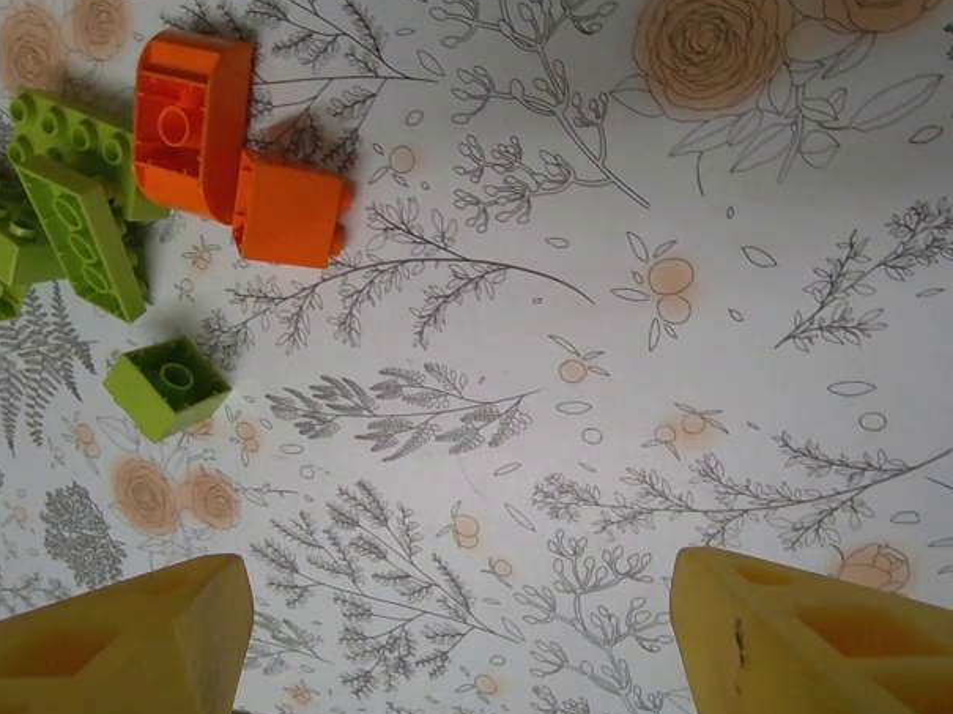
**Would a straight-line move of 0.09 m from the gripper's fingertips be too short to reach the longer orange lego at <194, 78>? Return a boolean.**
True

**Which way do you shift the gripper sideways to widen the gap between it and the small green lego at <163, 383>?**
Right.

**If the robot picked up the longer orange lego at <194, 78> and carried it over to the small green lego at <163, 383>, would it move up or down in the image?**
Down.

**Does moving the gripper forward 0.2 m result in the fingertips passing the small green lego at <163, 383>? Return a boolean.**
True

